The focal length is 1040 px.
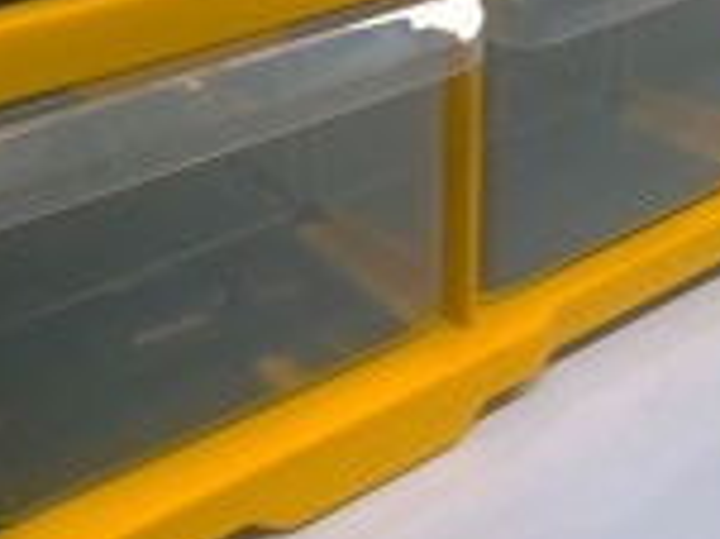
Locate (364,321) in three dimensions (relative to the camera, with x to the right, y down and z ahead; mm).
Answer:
(1, 12, 230)

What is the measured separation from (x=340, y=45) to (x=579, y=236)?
0.104 m

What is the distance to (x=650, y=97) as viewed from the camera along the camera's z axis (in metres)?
0.258

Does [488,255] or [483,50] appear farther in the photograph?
[488,255]

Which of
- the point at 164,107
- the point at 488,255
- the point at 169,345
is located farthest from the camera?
the point at 488,255

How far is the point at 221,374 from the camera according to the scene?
21.2 centimetres

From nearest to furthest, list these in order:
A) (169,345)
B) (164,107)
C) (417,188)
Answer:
(164,107)
(169,345)
(417,188)

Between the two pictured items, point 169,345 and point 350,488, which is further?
point 350,488

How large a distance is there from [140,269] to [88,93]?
0.126 feet

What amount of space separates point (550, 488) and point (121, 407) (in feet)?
0.324

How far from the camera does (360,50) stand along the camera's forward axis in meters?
0.182

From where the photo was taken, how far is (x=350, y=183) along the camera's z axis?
0.688 ft

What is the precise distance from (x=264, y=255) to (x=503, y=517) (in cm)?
8.0

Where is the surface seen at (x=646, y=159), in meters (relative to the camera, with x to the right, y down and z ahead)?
(0.073, -0.028, 0.266)

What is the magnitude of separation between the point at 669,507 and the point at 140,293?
0.125 metres

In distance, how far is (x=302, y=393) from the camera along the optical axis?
22.7 cm

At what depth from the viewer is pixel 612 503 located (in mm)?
229

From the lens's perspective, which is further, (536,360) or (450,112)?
(536,360)

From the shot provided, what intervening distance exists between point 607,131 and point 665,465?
0.264 ft

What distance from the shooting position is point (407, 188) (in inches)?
8.68

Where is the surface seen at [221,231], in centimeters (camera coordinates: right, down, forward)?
(-2.6, -0.7, 19.6)

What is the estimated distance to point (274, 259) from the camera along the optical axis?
0.207 meters

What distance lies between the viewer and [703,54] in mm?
262
